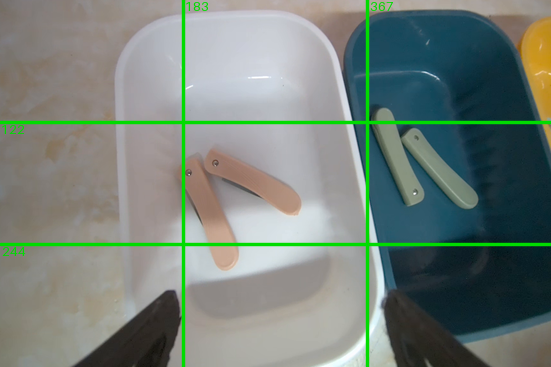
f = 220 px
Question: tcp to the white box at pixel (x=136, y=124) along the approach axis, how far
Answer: Roughly 9.9 cm ahead of the tips.

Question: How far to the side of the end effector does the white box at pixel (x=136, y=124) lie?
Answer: I'd say 10.7 cm left.

